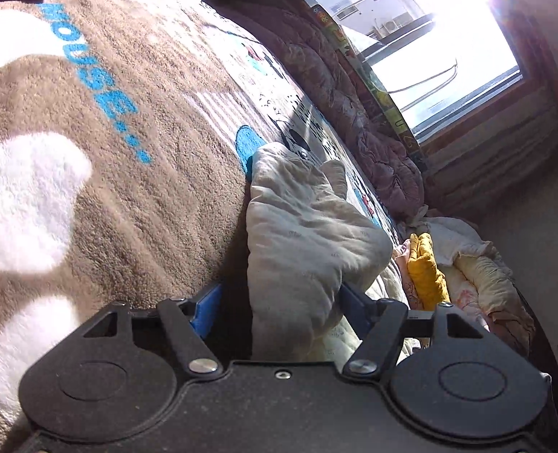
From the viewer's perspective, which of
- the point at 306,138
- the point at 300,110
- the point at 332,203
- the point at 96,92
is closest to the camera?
the point at 96,92

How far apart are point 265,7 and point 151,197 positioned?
64.97 inches

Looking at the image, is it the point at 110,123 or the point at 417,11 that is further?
the point at 417,11

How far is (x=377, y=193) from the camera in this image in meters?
1.404

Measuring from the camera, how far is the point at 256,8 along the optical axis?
3.873 feet

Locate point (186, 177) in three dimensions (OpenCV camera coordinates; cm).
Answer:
(-6.2, -3.3, 17.3)

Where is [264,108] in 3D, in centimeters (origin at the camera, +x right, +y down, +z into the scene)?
(-2.6, -21.2, 45.0)

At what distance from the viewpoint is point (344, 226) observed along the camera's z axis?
0.202m

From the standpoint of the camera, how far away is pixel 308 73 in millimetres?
1216

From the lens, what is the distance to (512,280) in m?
0.880

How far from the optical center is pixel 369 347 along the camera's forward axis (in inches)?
2.66

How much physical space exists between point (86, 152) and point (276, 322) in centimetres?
13.1

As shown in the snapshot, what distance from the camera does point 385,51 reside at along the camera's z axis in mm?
1410

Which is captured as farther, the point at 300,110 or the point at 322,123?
the point at 322,123

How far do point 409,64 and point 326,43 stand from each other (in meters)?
0.582

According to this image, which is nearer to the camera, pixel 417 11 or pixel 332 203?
pixel 332 203

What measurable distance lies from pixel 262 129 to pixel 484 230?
205.2 cm

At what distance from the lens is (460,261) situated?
964mm

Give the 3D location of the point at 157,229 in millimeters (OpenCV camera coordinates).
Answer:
(-64, 2, 131)

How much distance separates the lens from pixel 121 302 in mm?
93

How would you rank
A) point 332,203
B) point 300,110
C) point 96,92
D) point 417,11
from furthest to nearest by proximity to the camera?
point 417,11 > point 300,110 > point 332,203 > point 96,92

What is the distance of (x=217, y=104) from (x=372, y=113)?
62.61 inches

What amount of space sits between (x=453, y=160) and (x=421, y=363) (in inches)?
79.65
